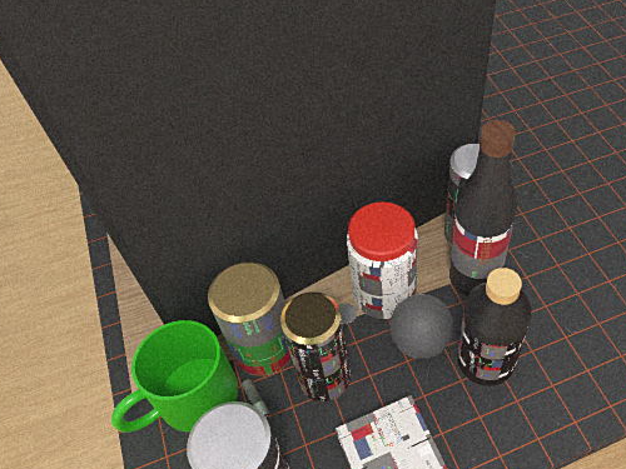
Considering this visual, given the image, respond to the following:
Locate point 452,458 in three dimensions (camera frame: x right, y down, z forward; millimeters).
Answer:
(135, 217, 605)

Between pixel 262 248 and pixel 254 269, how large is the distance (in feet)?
0.130

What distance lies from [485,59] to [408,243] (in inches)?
7.95

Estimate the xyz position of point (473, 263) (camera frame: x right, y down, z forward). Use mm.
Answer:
(169, 30, 655)

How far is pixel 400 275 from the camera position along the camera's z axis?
63.6 cm

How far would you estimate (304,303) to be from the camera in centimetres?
57.4

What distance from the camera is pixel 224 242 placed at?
0.616 meters

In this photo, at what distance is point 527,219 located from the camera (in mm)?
764

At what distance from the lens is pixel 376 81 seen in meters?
0.567

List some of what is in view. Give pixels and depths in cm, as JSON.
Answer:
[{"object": "can", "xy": [239, 459], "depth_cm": 51.0}, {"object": "bottle", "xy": [493, 328], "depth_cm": 55.8}, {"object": "mug", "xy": [178, 373], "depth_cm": 69.3}, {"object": "ball", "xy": [421, 325], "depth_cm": 62.5}]

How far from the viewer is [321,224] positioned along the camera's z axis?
673 millimetres

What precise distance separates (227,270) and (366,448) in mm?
211

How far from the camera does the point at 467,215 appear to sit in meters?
0.605

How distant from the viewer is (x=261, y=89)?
0.511 meters
